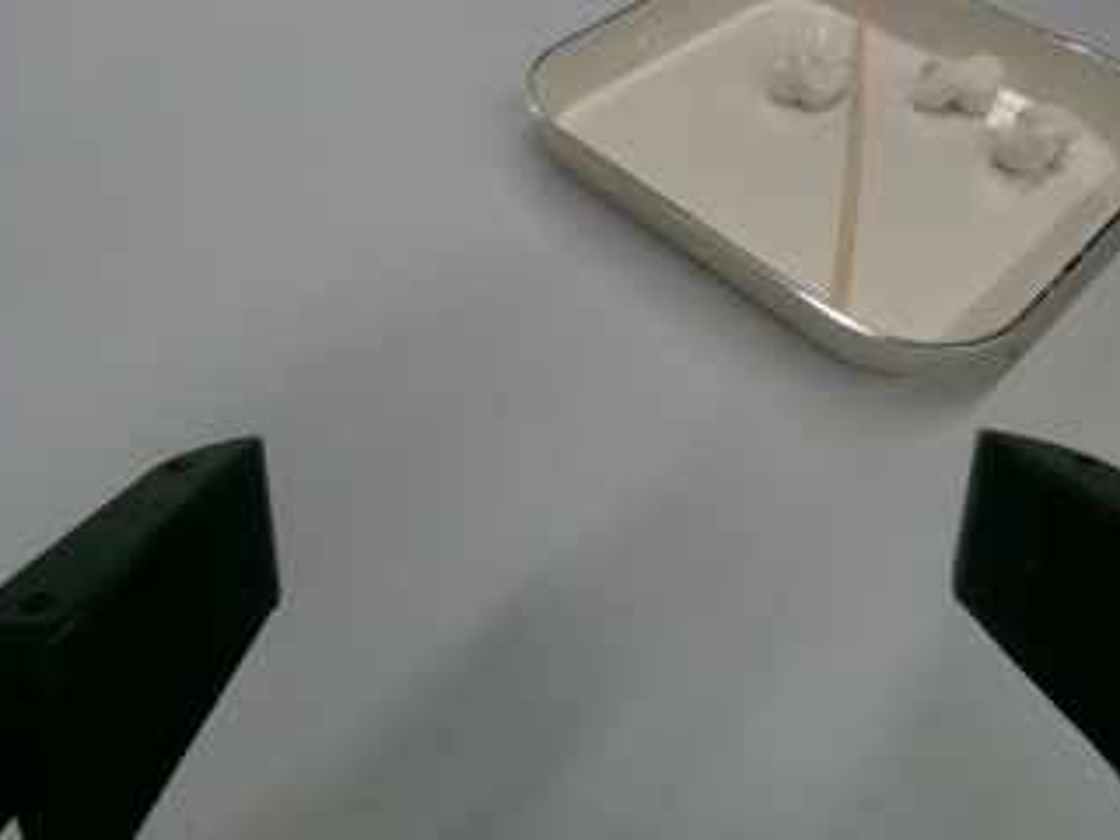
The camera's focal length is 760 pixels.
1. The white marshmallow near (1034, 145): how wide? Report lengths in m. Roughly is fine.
I'd put it at 0.02 meters.
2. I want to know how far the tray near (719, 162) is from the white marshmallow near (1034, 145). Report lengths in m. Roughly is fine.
I'd say 0.09 meters.
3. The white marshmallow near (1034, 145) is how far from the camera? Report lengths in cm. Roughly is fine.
I'd say 21 centimeters.
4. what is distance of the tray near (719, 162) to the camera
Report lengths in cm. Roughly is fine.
23 centimeters or so.
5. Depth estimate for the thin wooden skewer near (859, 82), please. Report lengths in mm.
Maybe 249 millimeters.
